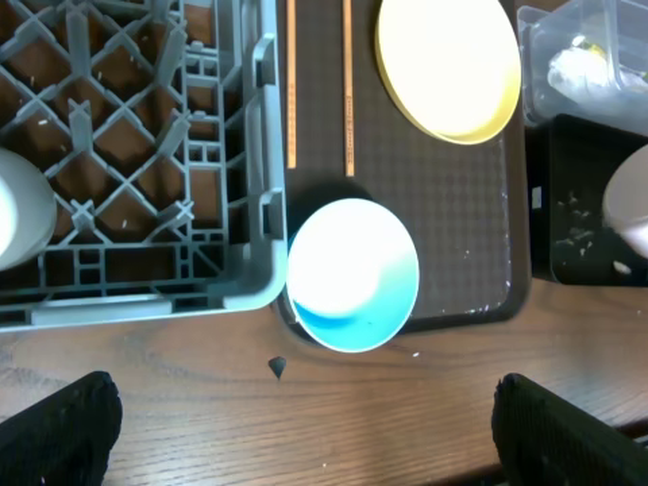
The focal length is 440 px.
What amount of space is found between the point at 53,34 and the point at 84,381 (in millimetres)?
295

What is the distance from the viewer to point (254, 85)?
0.277m

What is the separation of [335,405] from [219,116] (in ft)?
0.861

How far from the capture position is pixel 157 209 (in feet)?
1.020

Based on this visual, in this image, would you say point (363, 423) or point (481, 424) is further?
point (481, 424)

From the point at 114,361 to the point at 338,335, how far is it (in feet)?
0.567

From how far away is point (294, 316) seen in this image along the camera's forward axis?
1.199 feet

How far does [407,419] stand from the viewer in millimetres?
423

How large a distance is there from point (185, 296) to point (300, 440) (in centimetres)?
19.0

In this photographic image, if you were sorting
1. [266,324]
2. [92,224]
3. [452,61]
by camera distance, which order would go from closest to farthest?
[92,224] → [266,324] → [452,61]

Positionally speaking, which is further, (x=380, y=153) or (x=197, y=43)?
(x=380, y=153)

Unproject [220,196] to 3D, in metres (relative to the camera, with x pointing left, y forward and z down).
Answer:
(0.079, 0.330, -0.035)

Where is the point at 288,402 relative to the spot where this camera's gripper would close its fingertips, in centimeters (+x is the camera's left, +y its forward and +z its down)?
(2.4, 27.2, 10.1)

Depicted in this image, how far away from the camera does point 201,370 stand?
33.5 cm

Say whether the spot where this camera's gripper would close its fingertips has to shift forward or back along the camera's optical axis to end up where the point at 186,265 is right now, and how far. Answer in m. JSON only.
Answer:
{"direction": "forward", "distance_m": 0.223}

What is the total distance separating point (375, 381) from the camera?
0.408 meters

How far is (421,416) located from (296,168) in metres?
0.267

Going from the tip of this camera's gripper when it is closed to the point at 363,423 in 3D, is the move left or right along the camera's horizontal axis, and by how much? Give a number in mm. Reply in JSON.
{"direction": "right", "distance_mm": 42}

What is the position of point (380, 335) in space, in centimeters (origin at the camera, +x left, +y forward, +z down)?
(-4.5, 36.0, 7.5)

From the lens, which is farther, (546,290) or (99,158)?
(546,290)

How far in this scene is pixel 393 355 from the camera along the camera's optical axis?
1.372ft

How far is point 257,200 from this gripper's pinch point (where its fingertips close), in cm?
19.8

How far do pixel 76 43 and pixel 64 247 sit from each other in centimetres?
13.5

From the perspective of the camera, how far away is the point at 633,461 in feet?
0.205

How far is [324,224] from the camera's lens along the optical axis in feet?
1.202

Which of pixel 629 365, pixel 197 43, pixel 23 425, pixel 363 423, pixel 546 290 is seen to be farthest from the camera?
pixel 629 365

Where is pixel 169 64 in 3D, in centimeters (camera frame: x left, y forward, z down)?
(10.2, 28.2, -11.8)
